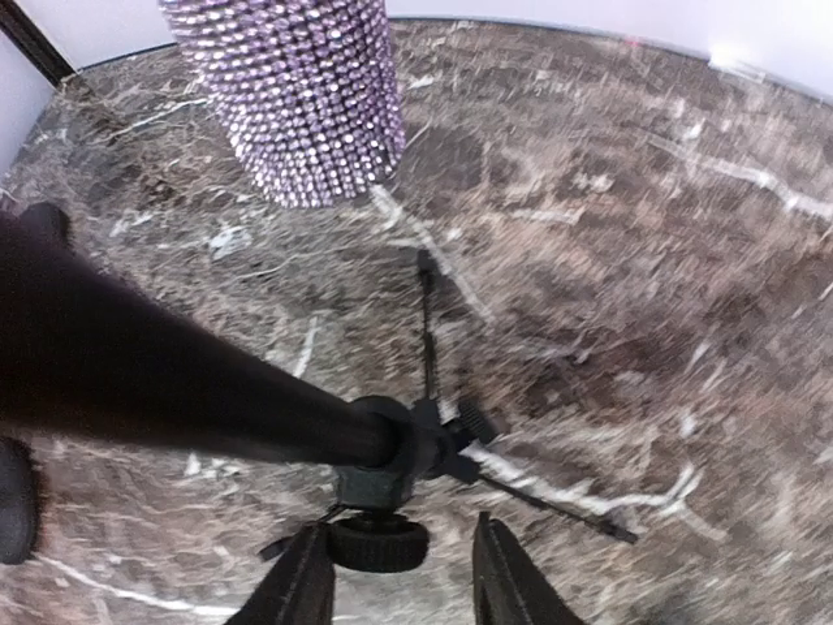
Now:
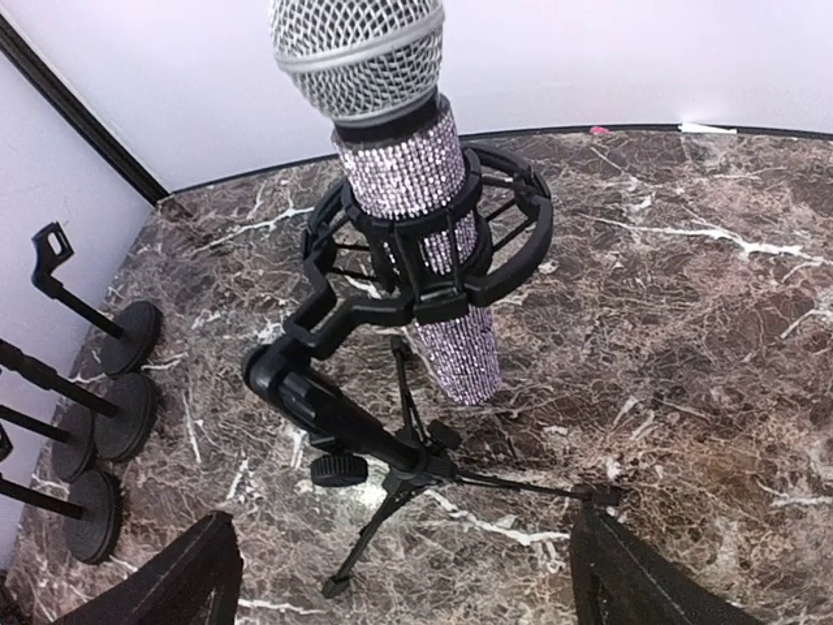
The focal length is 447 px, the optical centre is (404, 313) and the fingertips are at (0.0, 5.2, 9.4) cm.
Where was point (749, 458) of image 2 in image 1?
[800, 415]
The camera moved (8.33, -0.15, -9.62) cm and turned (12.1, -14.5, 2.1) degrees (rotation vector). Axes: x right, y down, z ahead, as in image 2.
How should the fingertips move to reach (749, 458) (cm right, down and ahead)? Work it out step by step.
Match in image 1: (800, 415)
Lens distortion: too large to triangulate
Estimated depth ≈ 21.4 cm
Right of the camera ≈ 21.8 cm
Down from the camera ≈ 9.2 cm
Offset = (right, down, depth) - fingertips = (21.8, 9.2, 21.4) - (0.0, 5.2, 9.4) = (21.8, 4.0, 12.0) cm
Between the fingers? no
